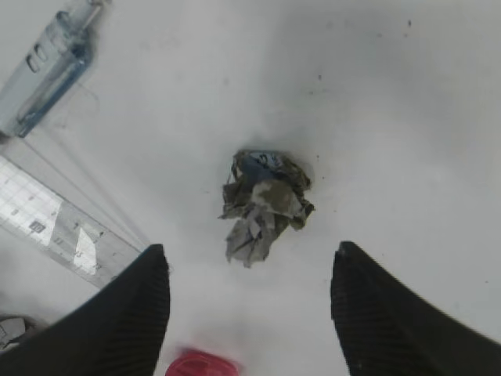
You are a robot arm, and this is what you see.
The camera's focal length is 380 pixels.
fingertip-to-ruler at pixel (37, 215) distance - 3.7 in
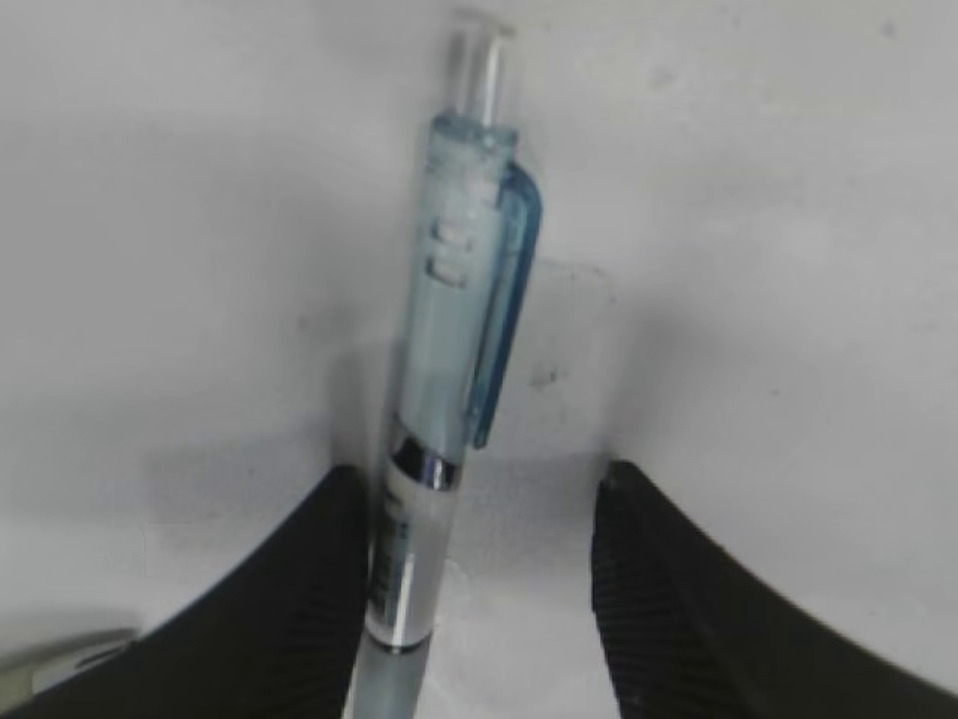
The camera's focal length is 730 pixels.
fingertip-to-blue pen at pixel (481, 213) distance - 1.9 in
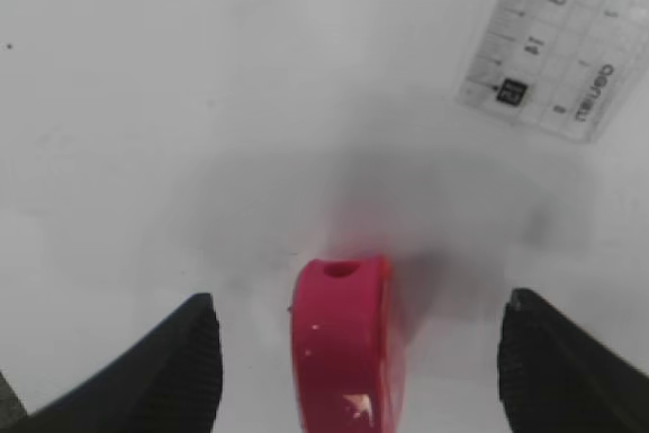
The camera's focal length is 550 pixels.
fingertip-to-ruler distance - 3.0 in
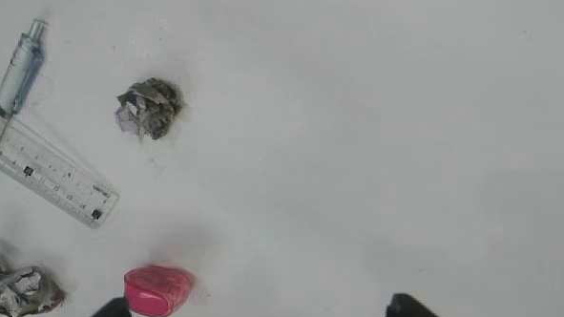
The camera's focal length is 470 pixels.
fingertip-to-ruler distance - 9.6 in
